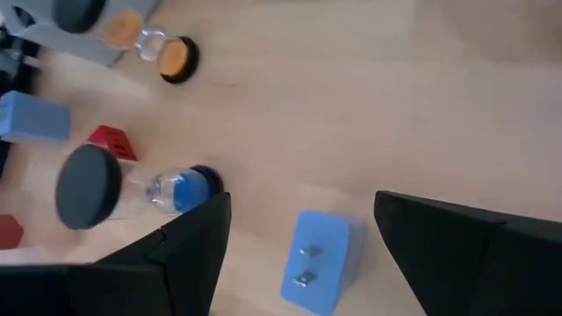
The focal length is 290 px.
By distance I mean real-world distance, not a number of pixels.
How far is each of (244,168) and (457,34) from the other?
170 mm

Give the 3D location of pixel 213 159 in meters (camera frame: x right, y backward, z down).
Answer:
(-0.055, -0.241, 0.002)

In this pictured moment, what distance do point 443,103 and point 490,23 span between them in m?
0.054

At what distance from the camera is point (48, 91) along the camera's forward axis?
0.373 metres

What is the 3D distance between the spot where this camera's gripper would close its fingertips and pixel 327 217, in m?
0.033

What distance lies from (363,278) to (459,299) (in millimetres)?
120

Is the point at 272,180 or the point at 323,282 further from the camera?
the point at 272,180

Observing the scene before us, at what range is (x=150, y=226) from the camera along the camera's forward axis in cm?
25.9

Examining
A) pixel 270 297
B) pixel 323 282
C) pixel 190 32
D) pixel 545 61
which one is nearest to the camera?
pixel 323 282

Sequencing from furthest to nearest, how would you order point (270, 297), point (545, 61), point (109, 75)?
1. point (109, 75)
2. point (270, 297)
3. point (545, 61)

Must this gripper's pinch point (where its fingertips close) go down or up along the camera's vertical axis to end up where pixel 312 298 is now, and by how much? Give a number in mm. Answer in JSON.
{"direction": "down", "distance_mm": 48}

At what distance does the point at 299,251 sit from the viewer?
5.50 inches

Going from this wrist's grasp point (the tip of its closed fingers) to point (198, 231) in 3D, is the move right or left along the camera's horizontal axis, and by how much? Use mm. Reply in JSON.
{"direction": "left", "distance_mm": 32}

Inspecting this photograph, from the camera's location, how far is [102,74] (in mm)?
328

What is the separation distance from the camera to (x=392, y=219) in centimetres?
9.4

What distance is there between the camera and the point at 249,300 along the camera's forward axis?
20.7 centimetres

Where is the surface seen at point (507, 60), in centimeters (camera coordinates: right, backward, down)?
(13.1, -16.2, -5.5)

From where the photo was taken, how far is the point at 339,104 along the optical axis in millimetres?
201

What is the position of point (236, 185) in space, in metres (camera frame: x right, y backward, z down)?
(-0.034, -0.227, 0.023)

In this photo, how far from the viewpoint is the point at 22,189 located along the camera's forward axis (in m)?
0.364

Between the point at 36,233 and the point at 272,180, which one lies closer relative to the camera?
the point at 272,180

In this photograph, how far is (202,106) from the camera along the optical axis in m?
0.255

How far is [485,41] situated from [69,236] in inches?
16.08

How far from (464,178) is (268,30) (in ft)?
0.595

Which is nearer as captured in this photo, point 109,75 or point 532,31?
point 532,31

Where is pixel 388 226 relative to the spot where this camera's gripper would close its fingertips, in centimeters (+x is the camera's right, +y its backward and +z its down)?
(2.6, 1.2, 0.5)

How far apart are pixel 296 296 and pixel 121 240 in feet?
0.689
